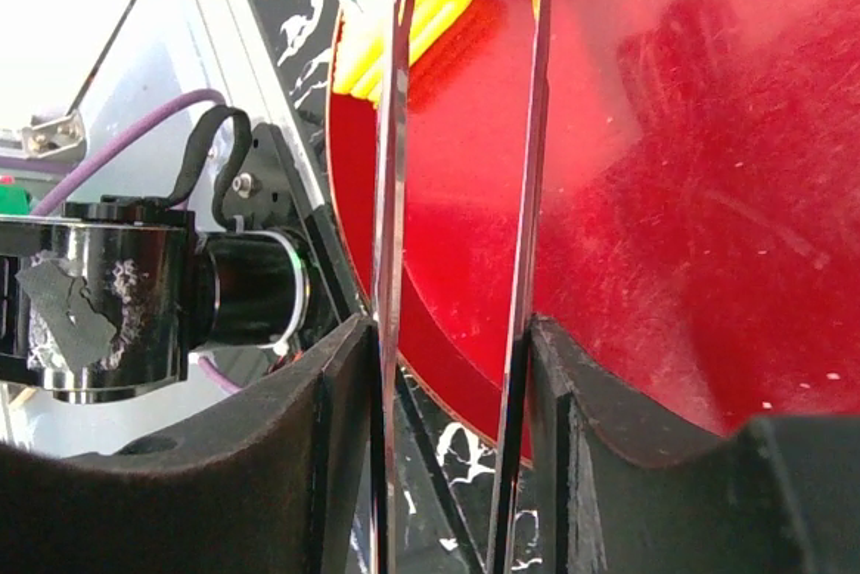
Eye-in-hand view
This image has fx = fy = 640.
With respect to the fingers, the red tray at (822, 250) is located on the right.
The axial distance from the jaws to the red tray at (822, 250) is 4.4 cm.
